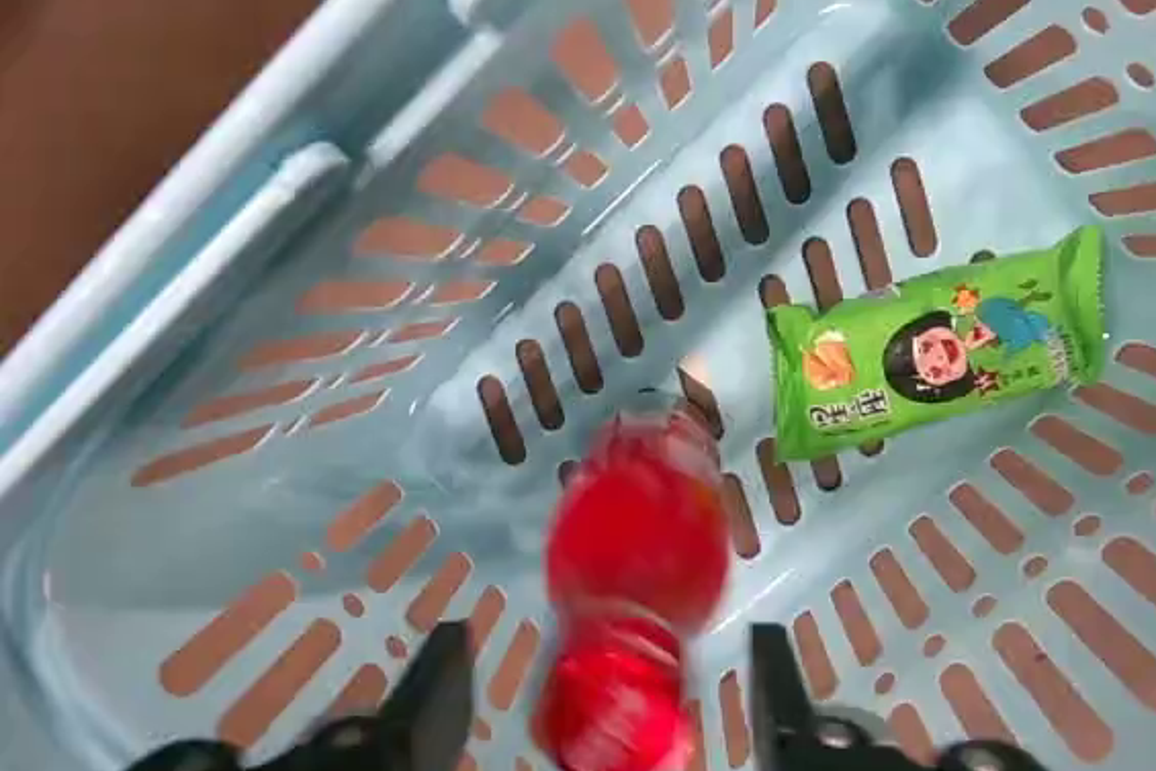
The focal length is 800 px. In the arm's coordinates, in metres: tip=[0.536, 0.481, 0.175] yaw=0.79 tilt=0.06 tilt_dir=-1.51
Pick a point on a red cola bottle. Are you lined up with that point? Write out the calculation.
Red cola bottle: pixel (629, 569)
Going straight down, the gripper lands at: (614, 652)
Error right in the picture ≈ -0.001 m
Error up in the picture ≈ -0.001 m
Picture right, in the arm's axes = (cos(yaw), sin(yaw)) = (cos(0.79), sin(0.79)) = (0.704, 0.710)
Picture up, in the arm's axes = (-sin(yaw), cos(yaw)) = (-0.710, 0.704)
Move = error right × picture right + error up × picture up = -0.001 × (0.704, 0.710) + (-0.001) × (-0.710, 0.704) = (0.000, -0.001) m
Target = tip + move = (0.536, 0.481) + (0.000, -0.001) = (0.536, 0.480) m
Distance to move = √(0.000² + (-0.001)²) = 0.001 m
Lined up (within 0.02 m)? 0.001 < 0.02, so yes
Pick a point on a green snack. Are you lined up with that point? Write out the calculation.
Green snack: pixel (938, 350)
Going straight down, the gripper lands at: (614, 652)
Error right in the picture ≈ 0.101 m
Error up in the picture ≈ 0.042 m
Picture right, in the arm's axes = (cos(yaw), sin(yaw)) = (cos(0.79), sin(0.79)) = (0.704, 0.710)
Picture up, in the arm's axes = (-sin(yaw), cos(yaw)) = (-0.710, 0.704)
Move = error right × picture right + error up × picture up = 0.101 × (0.704, 0.710) + 0.042 × (-0.710, 0.704) = (0.041, 0.101) m
Target = tip + move = (0.536, 0.481) + (0.041, 0.101) = (0.577, 0.582) m
Distance to move = √(0.041² + 0.101²) = 0.109 m
Lined up (within 0.02 m)? 0.109 ≥ 0.02, so no
